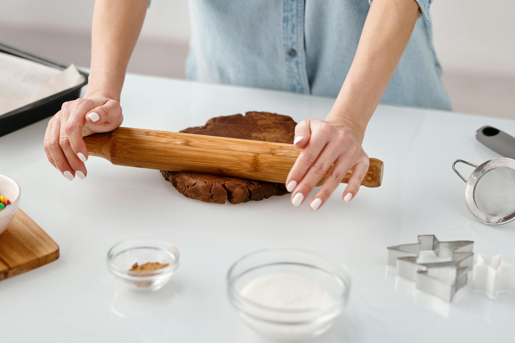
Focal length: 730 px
[INFO] object width the wooden rolling pin: 0.047m
[INFO] approx. length of the wooden rolling pin: 0.380m
[INFO] the glass bowl of white sugar near [289, 292] span across: 0.118m
[INFO] the metal cookie cutter near [422, 269] depth estimate: 0.783m
[INFO] depth at the wooden rolling pin: 0.923m
[INFO] the chocolate dough_width: 0.164m
[INFO] the chocolate dough distance to camera: 0.916m
